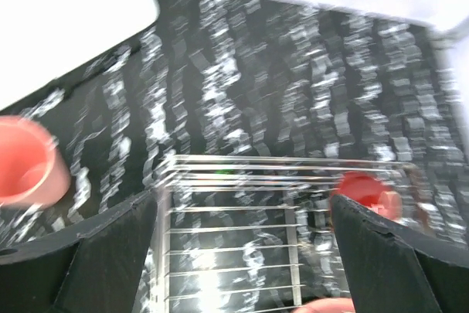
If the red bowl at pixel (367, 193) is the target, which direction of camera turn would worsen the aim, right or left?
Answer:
left
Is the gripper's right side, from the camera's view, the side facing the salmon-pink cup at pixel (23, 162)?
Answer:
no
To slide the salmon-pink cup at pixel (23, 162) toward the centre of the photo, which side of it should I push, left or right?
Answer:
left
